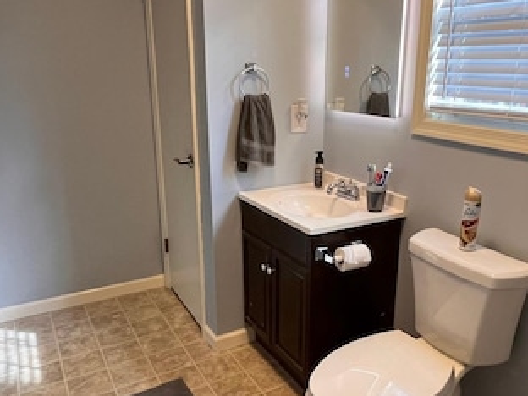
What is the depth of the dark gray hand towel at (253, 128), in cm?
214.0
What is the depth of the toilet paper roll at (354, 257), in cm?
178.6
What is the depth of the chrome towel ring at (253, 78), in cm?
215.6
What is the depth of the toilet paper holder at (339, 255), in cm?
181.1
